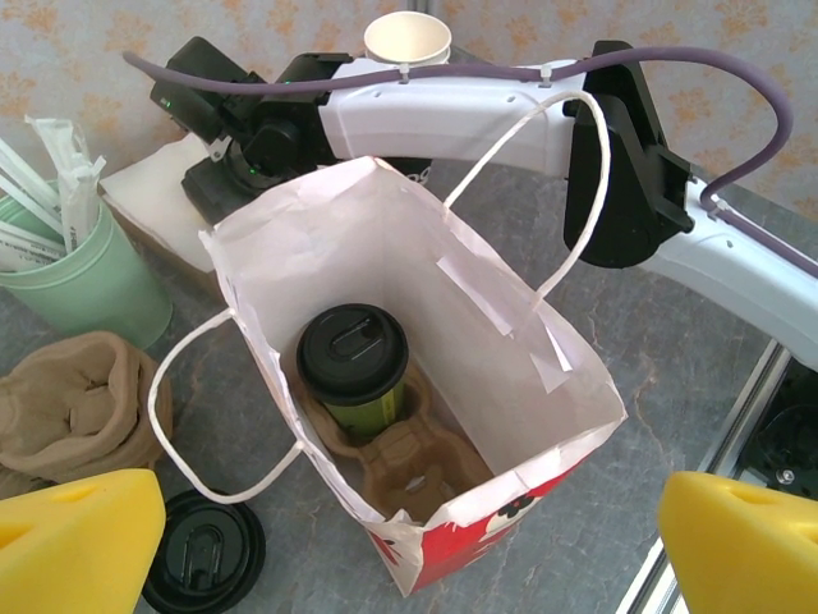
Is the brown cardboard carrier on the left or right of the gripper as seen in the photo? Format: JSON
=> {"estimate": "right"}
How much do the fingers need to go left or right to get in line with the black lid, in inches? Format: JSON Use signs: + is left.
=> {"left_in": 1.6}
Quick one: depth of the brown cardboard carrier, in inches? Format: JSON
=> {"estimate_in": 17.7}
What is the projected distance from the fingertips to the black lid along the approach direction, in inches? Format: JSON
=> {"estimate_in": 10.2}
